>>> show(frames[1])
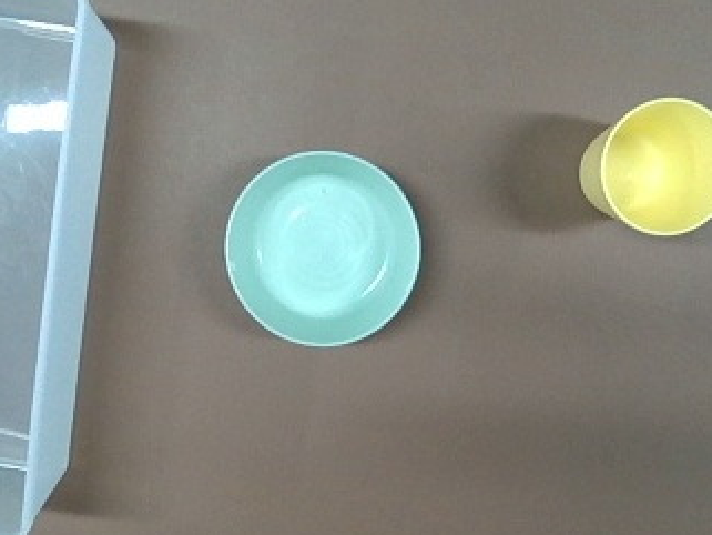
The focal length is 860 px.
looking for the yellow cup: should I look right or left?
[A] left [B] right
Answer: B
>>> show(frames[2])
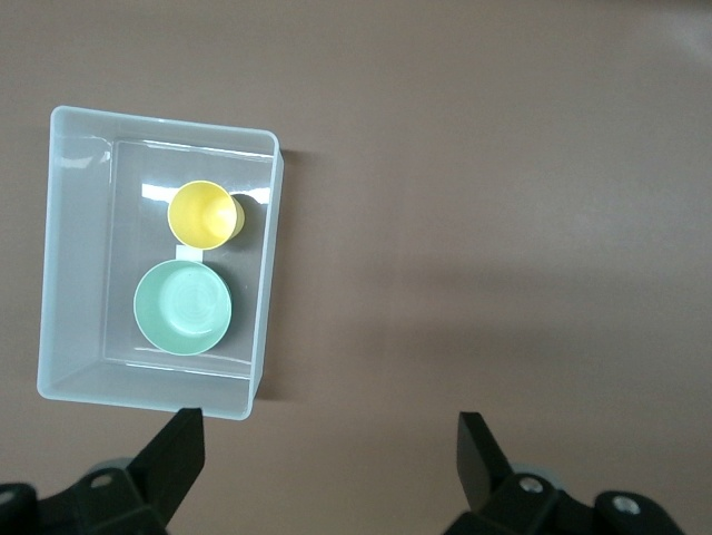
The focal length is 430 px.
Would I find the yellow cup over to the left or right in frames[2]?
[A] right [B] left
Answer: B
